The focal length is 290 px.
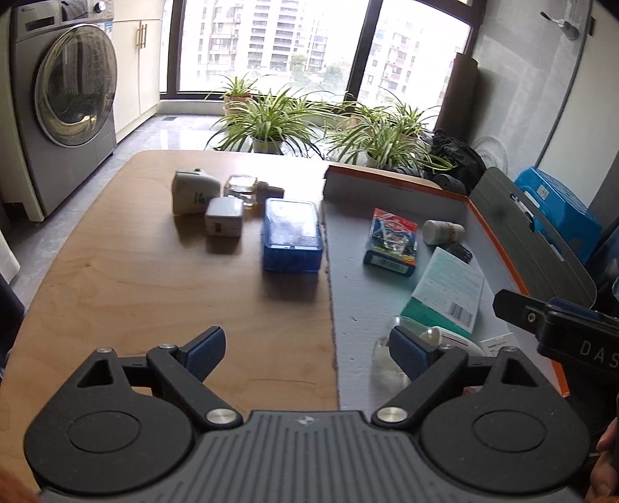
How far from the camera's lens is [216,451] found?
0.04m

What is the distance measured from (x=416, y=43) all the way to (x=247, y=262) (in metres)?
1.93

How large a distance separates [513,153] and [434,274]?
51.77 inches

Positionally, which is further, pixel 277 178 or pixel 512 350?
pixel 277 178

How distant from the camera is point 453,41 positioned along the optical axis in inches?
50.39

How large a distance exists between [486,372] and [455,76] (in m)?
1.78

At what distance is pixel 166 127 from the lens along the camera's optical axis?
146.6 centimetres

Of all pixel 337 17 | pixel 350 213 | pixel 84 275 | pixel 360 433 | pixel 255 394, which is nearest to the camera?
pixel 360 433

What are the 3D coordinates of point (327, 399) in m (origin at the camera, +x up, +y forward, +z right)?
(-0.105, 0.198, 0.015)

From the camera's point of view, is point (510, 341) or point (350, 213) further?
point (350, 213)

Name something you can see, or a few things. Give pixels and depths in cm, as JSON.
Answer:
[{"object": "blue box", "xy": [292, 236], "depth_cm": 27.7}, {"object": "counter", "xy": [135, 278], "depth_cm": 24.3}, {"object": "tray", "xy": [387, 293], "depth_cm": 28.5}]

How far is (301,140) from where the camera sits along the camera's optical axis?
1168mm

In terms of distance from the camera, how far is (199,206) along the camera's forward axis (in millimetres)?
310

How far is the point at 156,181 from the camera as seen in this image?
14.43 inches

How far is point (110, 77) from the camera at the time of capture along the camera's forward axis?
0.83 metres

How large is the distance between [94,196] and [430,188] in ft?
3.79

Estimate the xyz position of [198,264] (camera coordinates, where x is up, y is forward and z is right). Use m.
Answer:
(-0.004, 0.271, -0.108)

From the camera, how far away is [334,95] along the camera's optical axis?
66.18 inches
